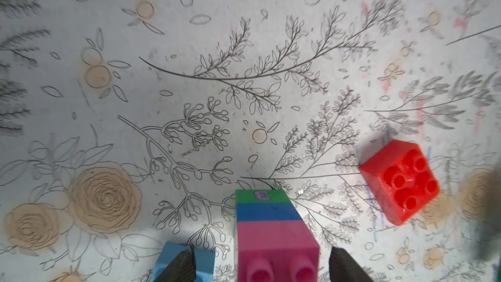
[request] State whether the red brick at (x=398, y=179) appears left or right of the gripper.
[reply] Right.
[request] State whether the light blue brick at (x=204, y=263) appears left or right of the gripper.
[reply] Left.
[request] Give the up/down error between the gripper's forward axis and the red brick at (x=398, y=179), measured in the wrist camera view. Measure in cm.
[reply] 1.3 cm up.
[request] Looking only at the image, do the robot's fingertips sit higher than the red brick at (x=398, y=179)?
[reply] No.
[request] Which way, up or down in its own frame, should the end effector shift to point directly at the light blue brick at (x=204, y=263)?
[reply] Down.
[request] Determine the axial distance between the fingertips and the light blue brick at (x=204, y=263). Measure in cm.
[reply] 1.6 cm.
